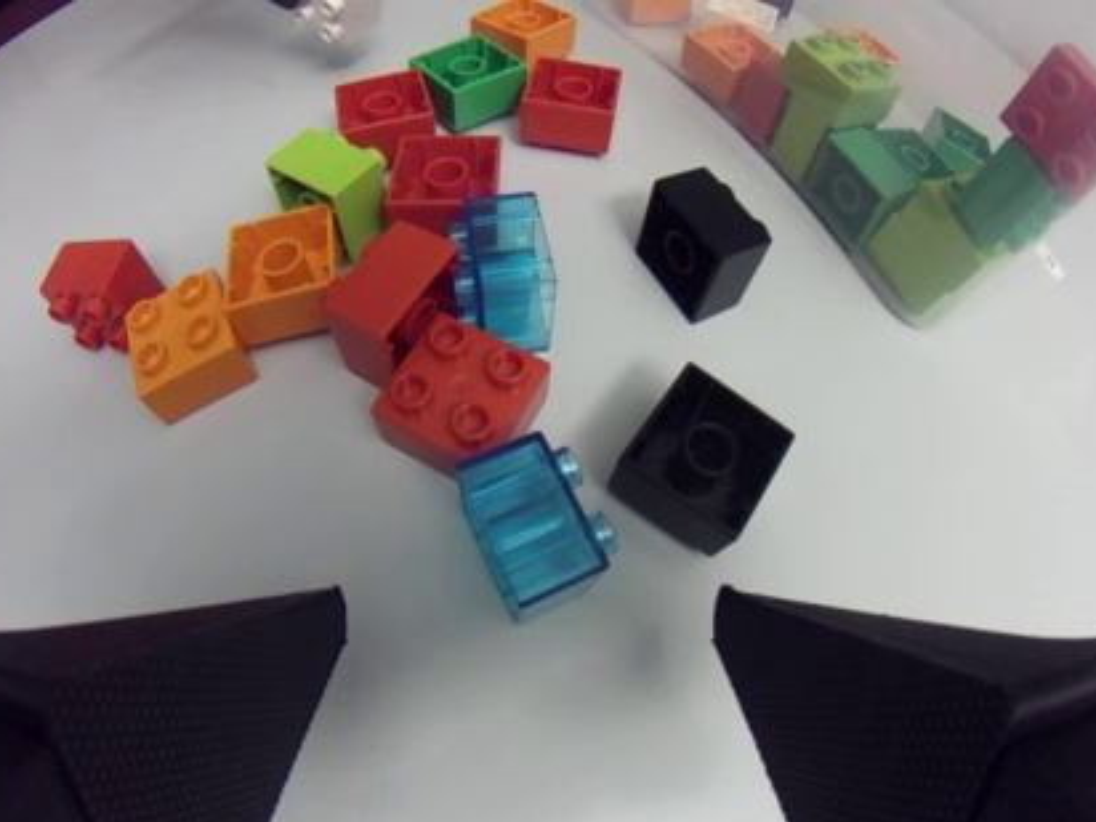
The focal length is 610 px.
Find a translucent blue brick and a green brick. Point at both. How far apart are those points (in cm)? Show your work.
Translucent blue brick: pixel (546, 546), depth ≈ 11.5 cm
Green brick: pixel (474, 75), depth ≈ 18.6 cm
Gap across the image ≈ 15.4 cm
Depth gap = 18.6 − 11.5 = 7.1 cm
Total distance = √(gap across the image² + depth gap²) = √(15.4² + 7.1²) = 17.0 cm
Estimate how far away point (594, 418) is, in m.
0.159
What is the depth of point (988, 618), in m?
0.141
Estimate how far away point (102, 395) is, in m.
0.154
